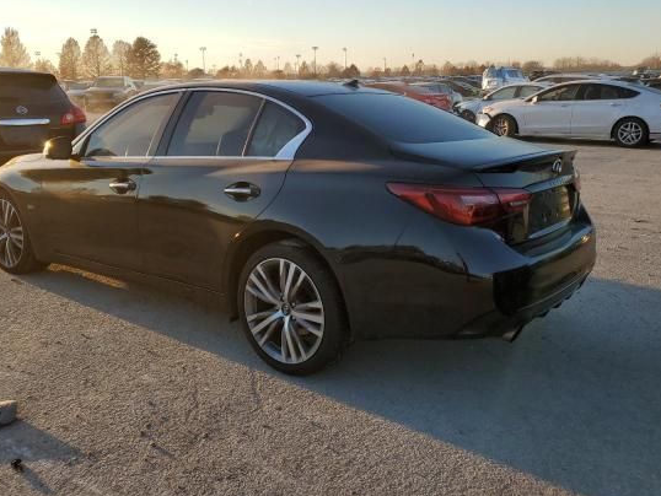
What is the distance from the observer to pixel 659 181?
1036cm

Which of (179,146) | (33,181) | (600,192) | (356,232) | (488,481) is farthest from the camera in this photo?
(600,192)

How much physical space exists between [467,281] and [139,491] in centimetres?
166

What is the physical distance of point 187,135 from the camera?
165 inches

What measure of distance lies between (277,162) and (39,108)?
5.64 metres

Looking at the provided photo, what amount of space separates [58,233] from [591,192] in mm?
7226

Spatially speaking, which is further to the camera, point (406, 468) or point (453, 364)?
point (453, 364)

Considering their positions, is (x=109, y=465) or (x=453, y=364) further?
(x=453, y=364)

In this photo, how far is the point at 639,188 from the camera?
961cm

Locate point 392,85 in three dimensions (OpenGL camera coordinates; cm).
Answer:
(211, 555, -2237)

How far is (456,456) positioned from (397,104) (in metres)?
2.29

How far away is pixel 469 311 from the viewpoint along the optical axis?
3.09 metres

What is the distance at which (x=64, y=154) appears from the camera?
189 inches

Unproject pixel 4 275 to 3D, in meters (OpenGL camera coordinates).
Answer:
(-2.69, -0.23, -5.42)

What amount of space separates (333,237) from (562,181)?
135 centimetres

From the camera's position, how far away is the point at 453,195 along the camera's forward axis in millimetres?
3072

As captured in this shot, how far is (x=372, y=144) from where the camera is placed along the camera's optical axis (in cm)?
343

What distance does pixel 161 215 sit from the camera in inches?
162

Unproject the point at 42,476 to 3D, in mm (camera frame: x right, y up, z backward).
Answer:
(-1179, -937, -2708)

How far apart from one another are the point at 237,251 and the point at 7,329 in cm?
172

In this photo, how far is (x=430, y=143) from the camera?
11.9ft

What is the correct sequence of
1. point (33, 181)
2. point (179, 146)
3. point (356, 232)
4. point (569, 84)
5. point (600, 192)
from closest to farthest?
point (356, 232) < point (179, 146) < point (33, 181) < point (600, 192) < point (569, 84)

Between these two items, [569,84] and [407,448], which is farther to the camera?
[569,84]
